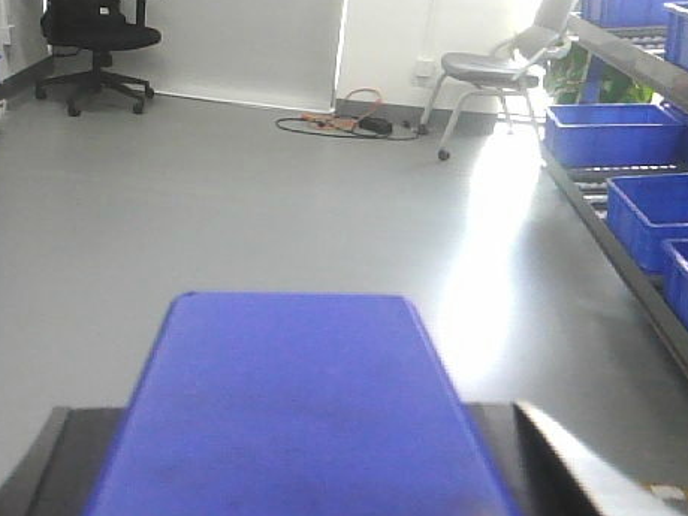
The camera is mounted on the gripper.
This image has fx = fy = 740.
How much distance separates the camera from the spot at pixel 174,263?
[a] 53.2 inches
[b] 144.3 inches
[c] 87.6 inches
c
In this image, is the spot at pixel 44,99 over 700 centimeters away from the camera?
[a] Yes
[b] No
b
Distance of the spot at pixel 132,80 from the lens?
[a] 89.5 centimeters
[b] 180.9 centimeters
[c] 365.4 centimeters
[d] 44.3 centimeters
c
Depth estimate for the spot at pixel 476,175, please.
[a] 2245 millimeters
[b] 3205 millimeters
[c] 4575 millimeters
b
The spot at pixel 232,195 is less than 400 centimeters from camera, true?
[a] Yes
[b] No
a
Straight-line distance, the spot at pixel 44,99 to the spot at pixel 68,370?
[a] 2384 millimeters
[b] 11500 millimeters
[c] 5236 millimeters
a
